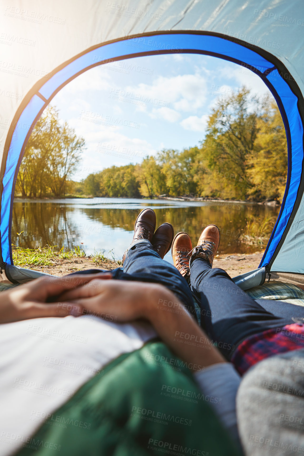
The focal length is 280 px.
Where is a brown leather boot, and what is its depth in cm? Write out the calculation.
Location: (143, 228)
Opposite edges: (122, 263), (152, 210)
Size in the image = √((152 − 122)² + (263 − 210)²) = 61 px
Physical size ≈ 26.0 cm
Depth = focal length × physical size / size in the image = 280 × 26.0 / 61 = 119.3 cm
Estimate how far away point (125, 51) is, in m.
0.97
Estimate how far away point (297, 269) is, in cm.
105.4
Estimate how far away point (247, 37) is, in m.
0.90
